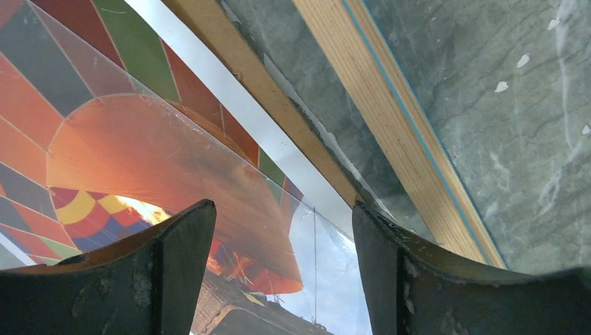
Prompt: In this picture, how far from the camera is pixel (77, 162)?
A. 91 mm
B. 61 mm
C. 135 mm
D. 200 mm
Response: D. 200 mm

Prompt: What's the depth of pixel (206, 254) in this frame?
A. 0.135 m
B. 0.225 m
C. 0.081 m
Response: A. 0.135 m

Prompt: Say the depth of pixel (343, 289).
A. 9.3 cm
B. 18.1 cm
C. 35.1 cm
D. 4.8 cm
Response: B. 18.1 cm

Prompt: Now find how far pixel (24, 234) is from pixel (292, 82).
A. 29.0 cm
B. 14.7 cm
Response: A. 29.0 cm

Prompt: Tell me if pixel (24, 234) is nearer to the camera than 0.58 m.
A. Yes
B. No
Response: A. Yes

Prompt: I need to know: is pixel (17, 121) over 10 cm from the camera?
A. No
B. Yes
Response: B. Yes

